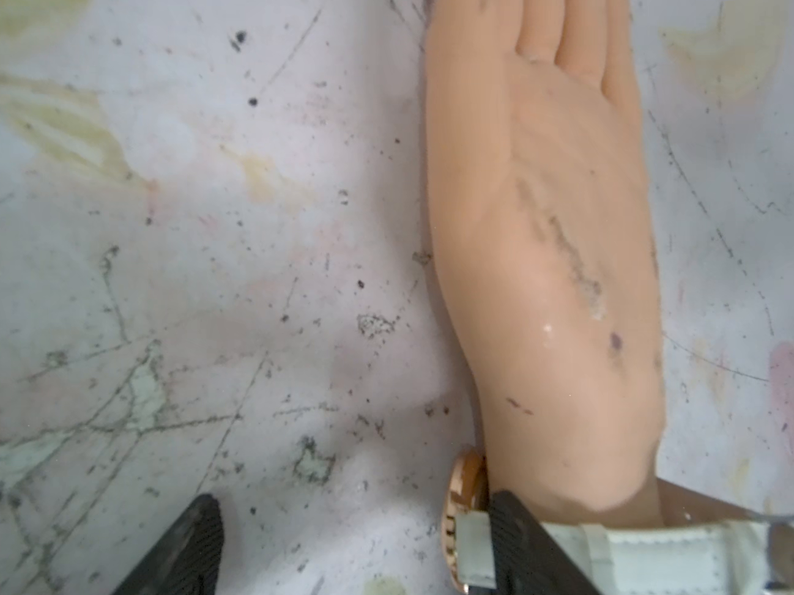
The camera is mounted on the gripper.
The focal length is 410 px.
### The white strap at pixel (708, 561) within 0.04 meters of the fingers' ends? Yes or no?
No

